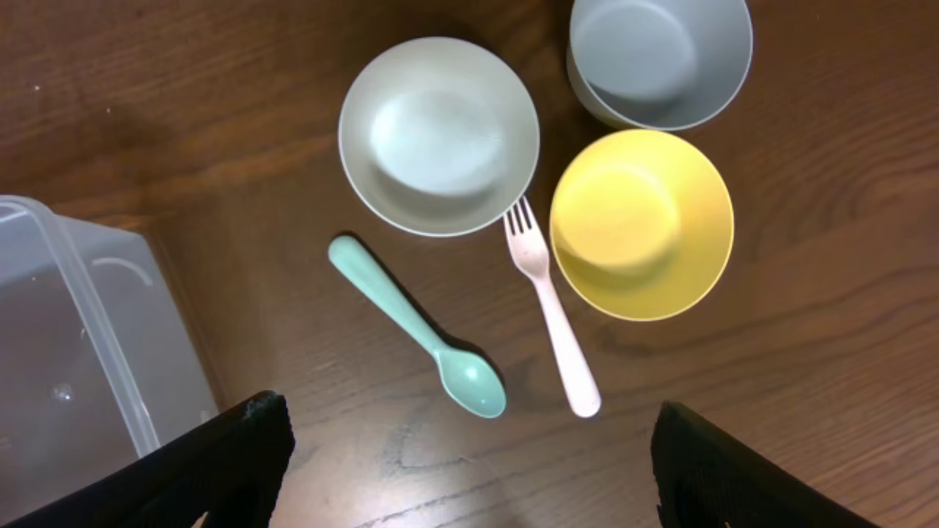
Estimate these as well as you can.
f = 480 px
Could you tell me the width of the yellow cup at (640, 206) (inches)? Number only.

4.5

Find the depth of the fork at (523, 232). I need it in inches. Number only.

13.0

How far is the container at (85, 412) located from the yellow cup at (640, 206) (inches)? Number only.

15.7

